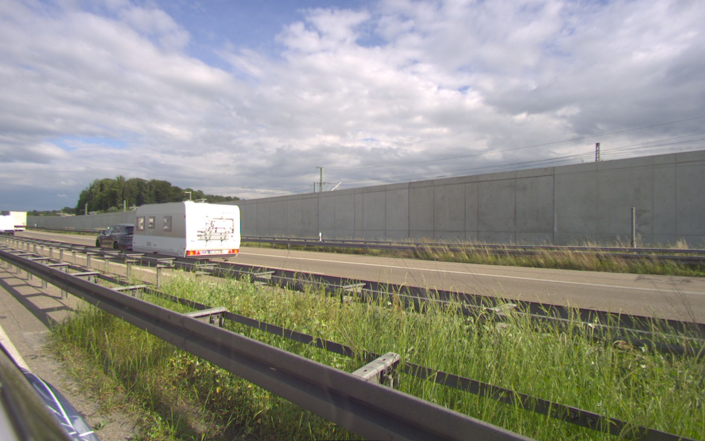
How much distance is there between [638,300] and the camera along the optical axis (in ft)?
25.9

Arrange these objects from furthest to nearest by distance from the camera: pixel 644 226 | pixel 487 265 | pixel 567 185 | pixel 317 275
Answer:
pixel 567 185 → pixel 644 226 → pixel 487 265 → pixel 317 275

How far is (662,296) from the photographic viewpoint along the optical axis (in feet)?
28.0

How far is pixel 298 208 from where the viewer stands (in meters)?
36.7

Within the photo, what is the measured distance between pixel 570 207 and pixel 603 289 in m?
13.4

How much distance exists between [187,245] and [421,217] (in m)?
18.6

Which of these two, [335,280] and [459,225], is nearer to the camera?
[335,280]

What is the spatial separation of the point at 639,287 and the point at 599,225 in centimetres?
1200

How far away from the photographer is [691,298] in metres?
8.34

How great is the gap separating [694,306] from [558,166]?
52.8 feet

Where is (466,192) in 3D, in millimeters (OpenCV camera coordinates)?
(8216, -1776, 25204)

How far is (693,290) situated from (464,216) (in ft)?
52.5

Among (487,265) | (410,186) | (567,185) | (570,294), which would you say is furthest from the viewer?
(410,186)

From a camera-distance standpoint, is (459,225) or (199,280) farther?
(459,225)

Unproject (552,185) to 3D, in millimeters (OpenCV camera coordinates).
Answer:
(12175, -1943, 21763)

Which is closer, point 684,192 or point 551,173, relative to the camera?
point 684,192

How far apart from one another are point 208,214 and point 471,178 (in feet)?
61.2

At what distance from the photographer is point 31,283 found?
9.40 m

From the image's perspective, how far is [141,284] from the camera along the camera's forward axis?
9634mm

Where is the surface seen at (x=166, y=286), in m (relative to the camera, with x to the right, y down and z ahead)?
(-4.56, 1.64, 9.27)

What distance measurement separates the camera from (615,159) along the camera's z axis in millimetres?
19762

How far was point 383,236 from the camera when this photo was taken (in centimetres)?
2977

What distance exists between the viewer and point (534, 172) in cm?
2240
